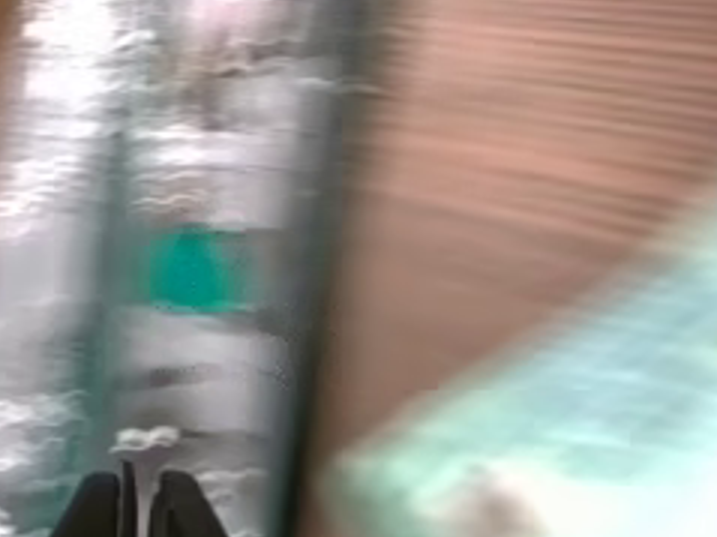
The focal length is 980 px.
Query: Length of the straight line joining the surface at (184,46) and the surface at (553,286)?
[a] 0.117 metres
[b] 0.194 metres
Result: [a]
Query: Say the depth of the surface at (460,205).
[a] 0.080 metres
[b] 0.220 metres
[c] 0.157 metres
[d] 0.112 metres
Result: [b]
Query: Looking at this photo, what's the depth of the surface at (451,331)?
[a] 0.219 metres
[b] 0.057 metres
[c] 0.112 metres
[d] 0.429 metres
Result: [a]
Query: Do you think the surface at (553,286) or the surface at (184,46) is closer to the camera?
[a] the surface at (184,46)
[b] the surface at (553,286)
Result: [b]
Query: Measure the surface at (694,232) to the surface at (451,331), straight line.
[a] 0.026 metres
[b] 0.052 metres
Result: [b]
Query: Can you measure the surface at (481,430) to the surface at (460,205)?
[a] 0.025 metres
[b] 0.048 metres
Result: [b]
